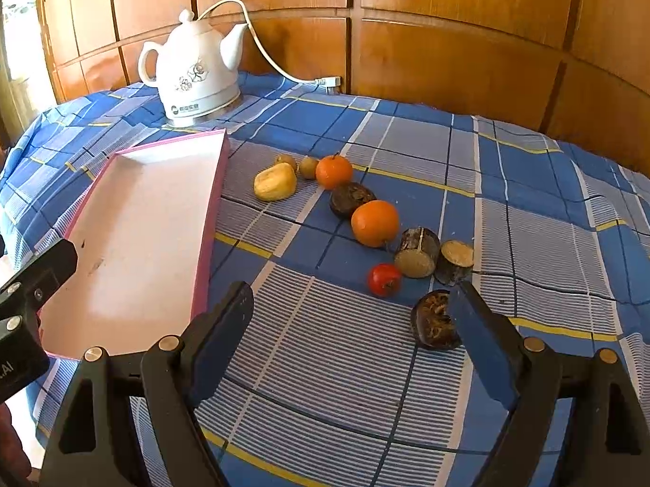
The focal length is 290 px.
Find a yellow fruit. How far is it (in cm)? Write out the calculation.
Position in the image: (275, 182)
Edge pixels: (254, 190), (296, 176)
Size in the image = √((296 - 254)² + (190 - 176)²) = 44 px
Physical size ≈ 4.7 cm
Distance = focal length · physical size / size in the image = 290 · 4.7 / 44 = 31.0 cm
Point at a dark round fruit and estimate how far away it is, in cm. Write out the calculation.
Position in the image: (350, 198)
Edge pixels: (332, 211), (364, 186)
Size in the image = √((364 - 332)² + (211 - 186)²) = 41 px
Physical size ≈ 4.0 cm
Distance = focal length · physical size / size in the image = 290 · 4.0 / 41 = 28.3 cm
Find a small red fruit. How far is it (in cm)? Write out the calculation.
Position in the image: (384, 280)
Edge pixels: (380, 297), (387, 263)
Size in the image = √((387 - 380)² + (297 - 263)²) = 35 px
Physical size ≈ 2.6 cm
Distance = focal length · physical size / size in the image = 290 · 2.6 / 35 = 21.5 cm
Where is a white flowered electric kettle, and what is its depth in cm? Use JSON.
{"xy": [196, 77], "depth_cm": 38.5}
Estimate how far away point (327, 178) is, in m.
0.297
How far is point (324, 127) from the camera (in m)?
0.416
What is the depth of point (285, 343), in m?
0.185
